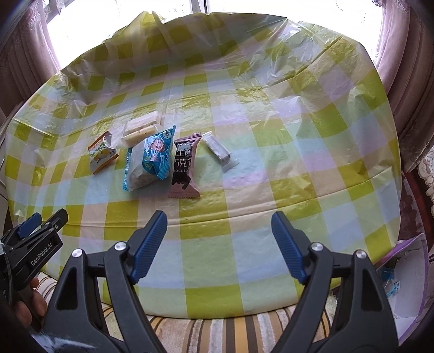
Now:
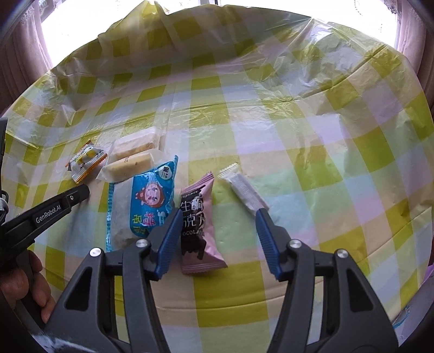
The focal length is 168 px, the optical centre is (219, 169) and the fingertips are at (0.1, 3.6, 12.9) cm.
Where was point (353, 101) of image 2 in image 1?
[310, 85]
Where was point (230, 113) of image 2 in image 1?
[211, 100]
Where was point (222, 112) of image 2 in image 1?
[205, 100]
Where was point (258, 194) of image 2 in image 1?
[225, 147]
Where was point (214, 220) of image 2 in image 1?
[194, 164]
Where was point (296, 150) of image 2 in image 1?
[256, 122]
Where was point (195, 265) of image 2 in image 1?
[179, 193]
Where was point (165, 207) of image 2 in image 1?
[165, 153]
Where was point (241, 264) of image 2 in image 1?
[211, 191]
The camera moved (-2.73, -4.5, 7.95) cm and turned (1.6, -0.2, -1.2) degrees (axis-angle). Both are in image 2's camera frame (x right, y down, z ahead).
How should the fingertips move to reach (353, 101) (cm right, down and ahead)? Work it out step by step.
Same point in image 1: (310, 85)
Lens distortion: too large to triangulate
Depth by eye ≈ 18.2 cm
Right of the camera ≈ 20.8 cm
Down from the camera ≈ -10.5 cm
From the fingertips = (right, down, depth) − fingertips = (20.8, -10.5, 18.2) − (0.1, 3.6, 12.9) = (20.7, -14.1, 5.3) cm
Is that point where the fingertips would close? no
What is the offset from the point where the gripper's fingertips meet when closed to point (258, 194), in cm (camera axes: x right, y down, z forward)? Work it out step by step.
Same point in image 1: (225, 147)
Lens distortion: small
With the camera's turn undone = (225, 147) rotated by (-1.6, 0.2, 1.2) degrees = (226, 152)
Disparity in y = 152 − 194 = -42 px
Pixels from centre = 152 − 169 = -17 px
Depth = (focal length × move down − pixels from centre × move ahead) / disparity = (168 × (-4.5) − (-17) × 7.95) / (-42) = (-756 − (-135.15)) / (-42) = -620.85 / (-42) = 14.8 cm
Right of the camera ≈ 3.6 cm
Down from the camera ≈ 2.3 cm
From the fingertips = (right, down, depth) − fingertips = (3.6, 2.3, 14.8) − (0.1, 3.6, 12.9) = (3.5, -1.3, 1.9) cm
Is that point where the fingertips would close? no
